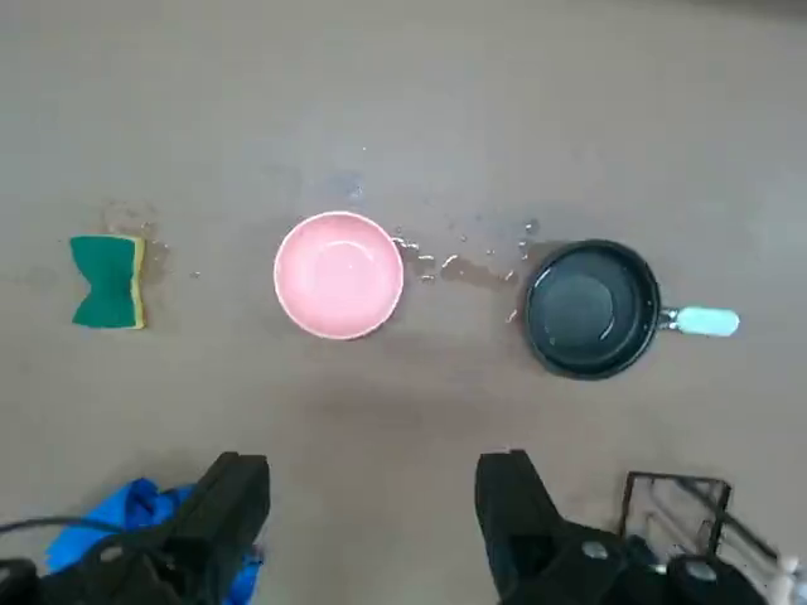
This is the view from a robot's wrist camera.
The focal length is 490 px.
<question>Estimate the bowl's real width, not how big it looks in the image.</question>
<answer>138 mm</answer>
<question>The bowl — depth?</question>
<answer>559 mm</answer>
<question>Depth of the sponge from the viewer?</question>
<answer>533 mm</answer>
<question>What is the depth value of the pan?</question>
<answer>584 mm</answer>
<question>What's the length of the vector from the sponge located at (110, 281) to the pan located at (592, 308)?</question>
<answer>551 mm</answer>
